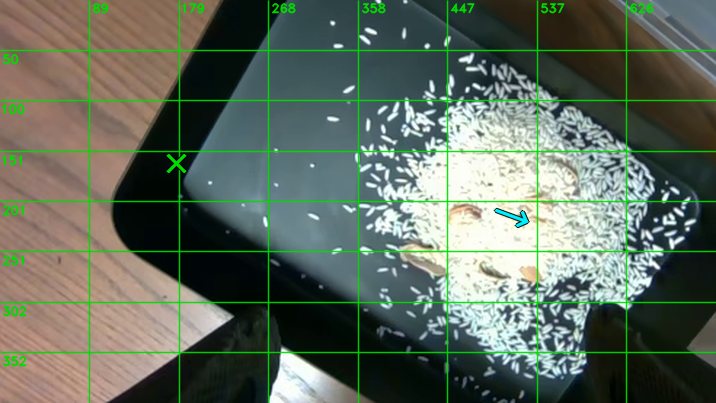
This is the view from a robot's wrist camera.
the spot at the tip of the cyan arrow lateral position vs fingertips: Right by 0.05 m.
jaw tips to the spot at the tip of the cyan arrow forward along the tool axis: 0.15 m.
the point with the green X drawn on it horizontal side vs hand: Left.
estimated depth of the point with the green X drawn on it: 0.25 m.
